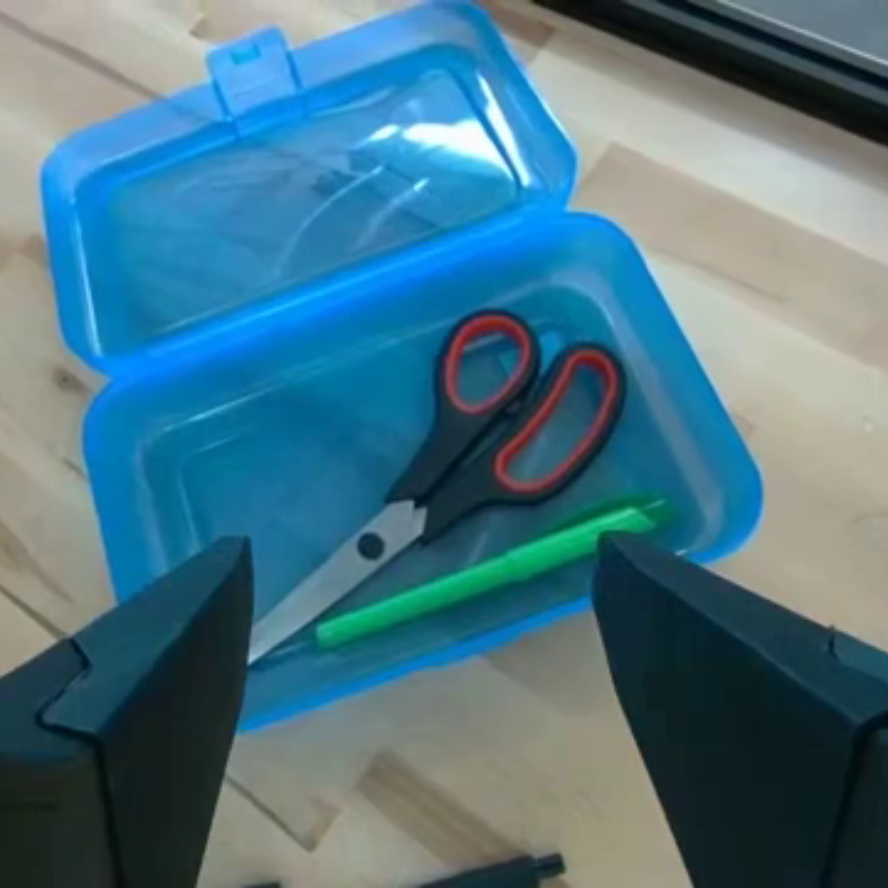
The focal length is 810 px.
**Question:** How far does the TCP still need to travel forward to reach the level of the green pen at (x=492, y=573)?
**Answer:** 15.7 centimeters

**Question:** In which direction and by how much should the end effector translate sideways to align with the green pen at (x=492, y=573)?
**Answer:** 3.3 centimeters to the right

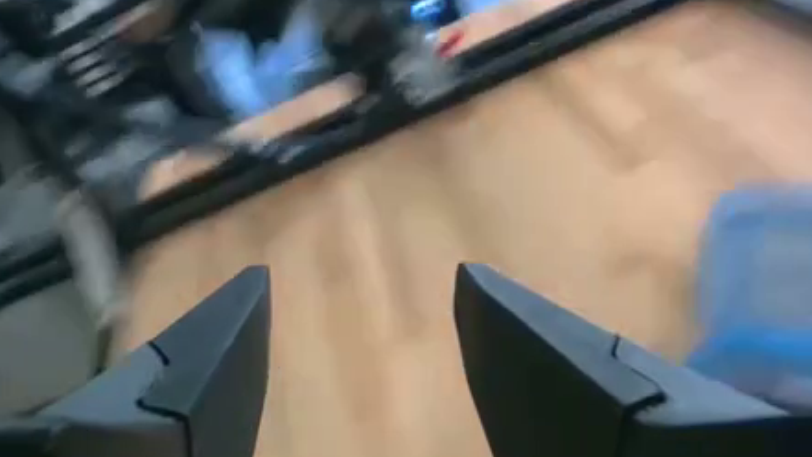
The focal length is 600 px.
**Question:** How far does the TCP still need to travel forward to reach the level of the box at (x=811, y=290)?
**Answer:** 24.7 centimeters

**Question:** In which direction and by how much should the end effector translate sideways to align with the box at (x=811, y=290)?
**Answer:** 31.0 centimeters to the right

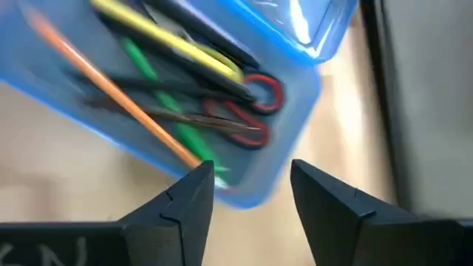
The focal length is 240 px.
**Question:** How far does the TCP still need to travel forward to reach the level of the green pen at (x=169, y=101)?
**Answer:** 9.1 centimeters

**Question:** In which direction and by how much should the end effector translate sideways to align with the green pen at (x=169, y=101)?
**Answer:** 6.3 centimeters to the left

